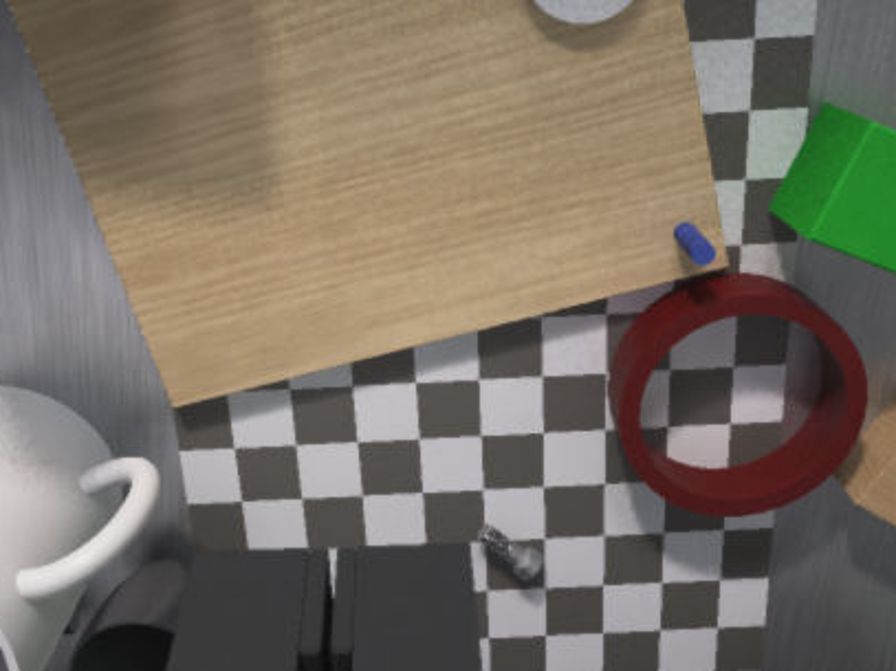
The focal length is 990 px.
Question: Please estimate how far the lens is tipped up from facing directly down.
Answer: approx. 22°

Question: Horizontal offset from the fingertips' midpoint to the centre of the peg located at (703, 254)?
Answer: approx. 10.7 cm

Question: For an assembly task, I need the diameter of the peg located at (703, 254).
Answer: approx. 0.8 cm

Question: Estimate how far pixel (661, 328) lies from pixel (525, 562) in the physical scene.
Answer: approx. 11.7 cm

